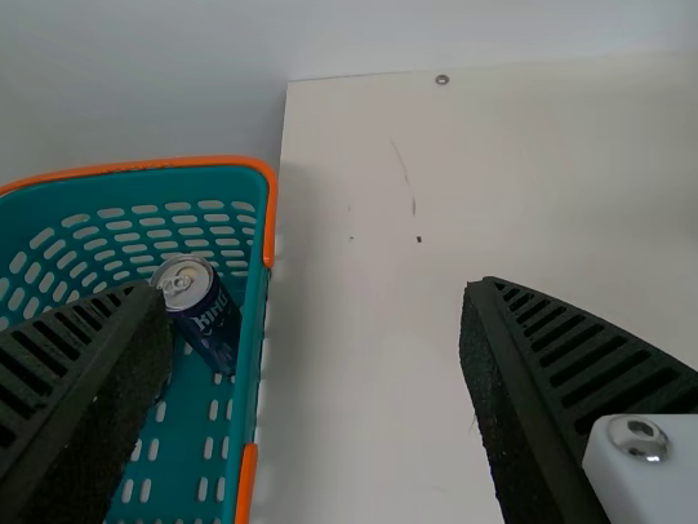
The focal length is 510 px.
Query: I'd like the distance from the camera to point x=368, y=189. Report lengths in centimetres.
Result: Point x=368, y=189 sits about 46.5 cm away.
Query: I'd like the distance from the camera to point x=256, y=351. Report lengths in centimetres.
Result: Point x=256, y=351 sits about 35.0 cm away.
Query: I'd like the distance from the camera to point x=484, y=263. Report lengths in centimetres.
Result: Point x=484, y=263 sits about 41.3 cm away.
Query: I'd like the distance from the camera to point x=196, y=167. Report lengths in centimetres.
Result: Point x=196, y=167 sits about 44.5 cm away.
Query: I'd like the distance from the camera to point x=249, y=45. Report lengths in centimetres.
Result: Point x=249, y=45 sits about 51.8 cm away.
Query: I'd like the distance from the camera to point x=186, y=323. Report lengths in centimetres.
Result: Point x=186, y=323 sits about 42.4 cm away.
